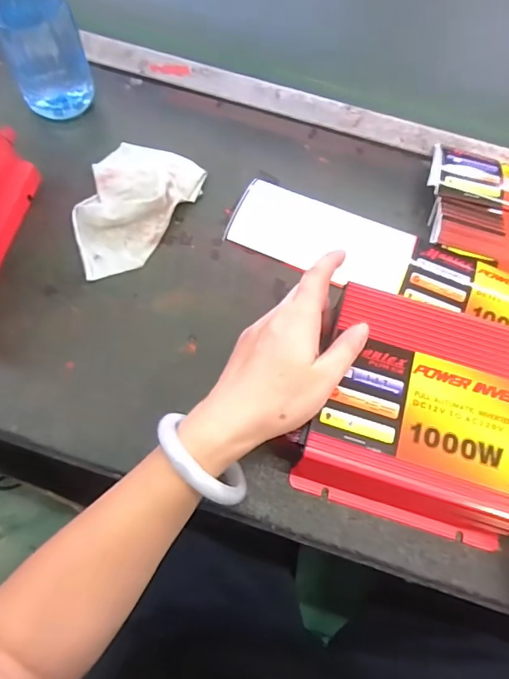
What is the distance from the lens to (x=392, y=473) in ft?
1.054

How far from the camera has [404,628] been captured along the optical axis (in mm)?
573

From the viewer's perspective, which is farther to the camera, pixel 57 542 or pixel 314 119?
pixel 314 119

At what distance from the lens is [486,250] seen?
1.464 feet

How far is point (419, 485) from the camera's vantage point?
320 millimetres

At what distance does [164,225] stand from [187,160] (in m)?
0.078

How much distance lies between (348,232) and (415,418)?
203mm

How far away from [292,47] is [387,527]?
921 mm

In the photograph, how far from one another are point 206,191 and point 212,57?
0.573 m

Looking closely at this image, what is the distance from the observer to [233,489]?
1.012 ft

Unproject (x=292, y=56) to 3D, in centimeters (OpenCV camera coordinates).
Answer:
(7.5, -56.2, 93.2)

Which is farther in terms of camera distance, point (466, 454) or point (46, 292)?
point (46, 292)

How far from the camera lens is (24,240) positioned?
0.432 metres

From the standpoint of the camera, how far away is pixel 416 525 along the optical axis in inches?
14.16

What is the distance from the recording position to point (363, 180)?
483 millimetres

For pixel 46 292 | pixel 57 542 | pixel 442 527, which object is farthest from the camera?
pixel 46 292

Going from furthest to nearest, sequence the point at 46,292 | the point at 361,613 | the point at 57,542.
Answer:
the point at 361,613 → the point at 46,292 → the point at 57,542

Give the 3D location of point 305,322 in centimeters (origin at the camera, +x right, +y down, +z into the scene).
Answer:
(3.5, -1.2, 31.8)

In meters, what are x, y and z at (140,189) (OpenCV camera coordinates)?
(-0.111, -0.146, 0.456)

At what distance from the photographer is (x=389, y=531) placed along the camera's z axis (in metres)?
0.367

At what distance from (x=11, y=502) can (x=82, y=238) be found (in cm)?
79.6

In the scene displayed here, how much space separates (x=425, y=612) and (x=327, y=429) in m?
0.409

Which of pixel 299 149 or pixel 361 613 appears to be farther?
pixel 361 613
